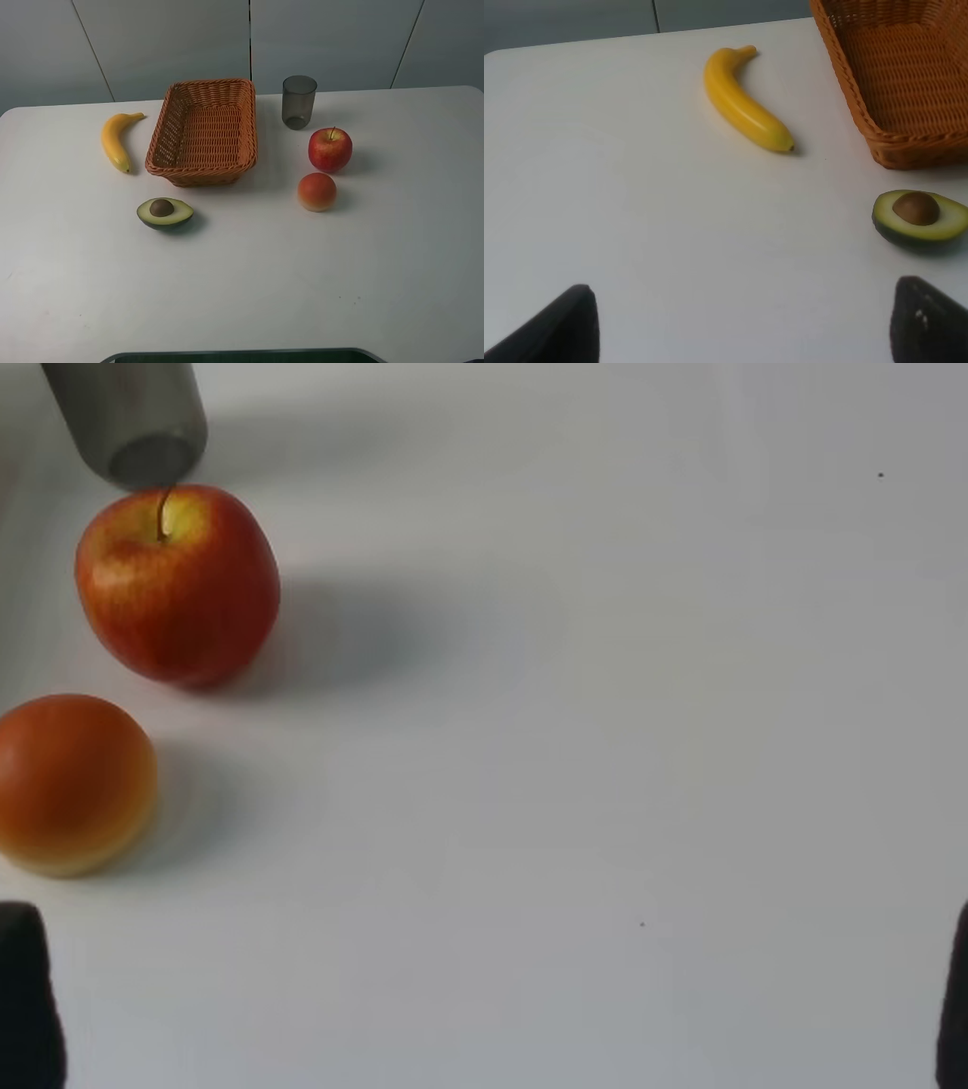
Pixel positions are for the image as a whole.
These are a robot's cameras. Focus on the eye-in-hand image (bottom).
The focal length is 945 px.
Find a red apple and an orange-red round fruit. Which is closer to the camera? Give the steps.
Red apple: at (178, 586), depth ≈ 38.9 cm
Orange-red round fruit: at (59, 782), depth ≈ 35.1 cm
Depths: 35.1 < 38.9
Closer to the camera: orange-red round fruit
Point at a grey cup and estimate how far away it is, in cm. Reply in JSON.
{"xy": [116, 365], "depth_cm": 46.0}
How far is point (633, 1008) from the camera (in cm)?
33.4
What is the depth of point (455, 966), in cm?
34.5
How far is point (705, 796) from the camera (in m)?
0.387
